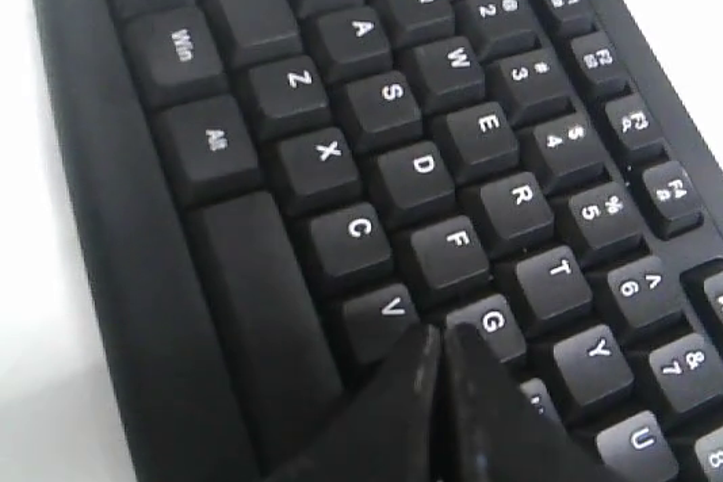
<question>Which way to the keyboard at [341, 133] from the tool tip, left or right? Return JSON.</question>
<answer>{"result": "left"}</answer>
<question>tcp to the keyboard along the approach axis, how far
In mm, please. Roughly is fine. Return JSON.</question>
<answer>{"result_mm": 47}</answer>
